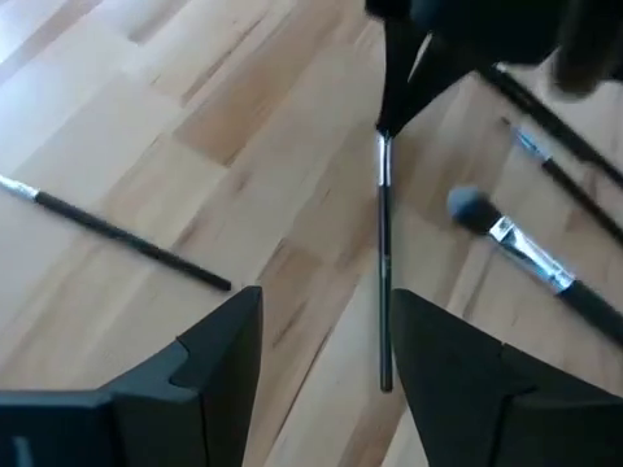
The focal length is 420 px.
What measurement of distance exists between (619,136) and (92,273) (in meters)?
0.316

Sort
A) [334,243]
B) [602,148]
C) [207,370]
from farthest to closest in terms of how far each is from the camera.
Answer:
1. [602,148]
2. [334,243]
3. [207,370]

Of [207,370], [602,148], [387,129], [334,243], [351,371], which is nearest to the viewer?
[207,370]

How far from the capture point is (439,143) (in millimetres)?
249

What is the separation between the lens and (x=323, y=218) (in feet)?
0.721

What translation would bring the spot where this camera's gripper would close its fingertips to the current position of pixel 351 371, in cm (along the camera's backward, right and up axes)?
(-8.2, 1.2, -4.3)

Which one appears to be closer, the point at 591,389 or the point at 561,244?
the point at 591,389

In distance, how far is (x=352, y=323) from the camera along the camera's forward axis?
200 millimetres

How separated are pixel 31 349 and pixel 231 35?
206mm

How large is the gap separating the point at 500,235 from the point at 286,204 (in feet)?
0.373

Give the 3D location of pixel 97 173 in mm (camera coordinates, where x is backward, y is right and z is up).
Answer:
(-212, -110, 31)

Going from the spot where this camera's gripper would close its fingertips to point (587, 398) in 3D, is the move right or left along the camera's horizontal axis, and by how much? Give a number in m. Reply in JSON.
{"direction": "right", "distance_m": 0.032}

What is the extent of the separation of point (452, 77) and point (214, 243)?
0.140m

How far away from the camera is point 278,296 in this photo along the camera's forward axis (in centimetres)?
20.0

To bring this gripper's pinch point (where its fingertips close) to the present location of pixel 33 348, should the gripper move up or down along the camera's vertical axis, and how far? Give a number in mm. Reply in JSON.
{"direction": "down", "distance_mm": 30}

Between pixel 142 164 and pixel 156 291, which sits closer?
pixel 156 291

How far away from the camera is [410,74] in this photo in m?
0.216

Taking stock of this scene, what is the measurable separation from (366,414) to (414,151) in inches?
5.70

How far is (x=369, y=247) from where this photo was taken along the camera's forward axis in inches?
8.54

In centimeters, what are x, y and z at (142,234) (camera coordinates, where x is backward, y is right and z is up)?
(-20.3, -8.3, 0.0)

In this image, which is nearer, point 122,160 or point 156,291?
point 156,291

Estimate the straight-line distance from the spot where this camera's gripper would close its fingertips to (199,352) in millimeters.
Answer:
48

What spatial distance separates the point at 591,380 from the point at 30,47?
1.146 feet

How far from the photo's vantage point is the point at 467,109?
262mm

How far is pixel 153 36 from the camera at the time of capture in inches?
9.92

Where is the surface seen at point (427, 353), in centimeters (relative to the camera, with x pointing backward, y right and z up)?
(-8.4, 2.3, -2.4)

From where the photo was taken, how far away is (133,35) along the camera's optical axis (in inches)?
9.86
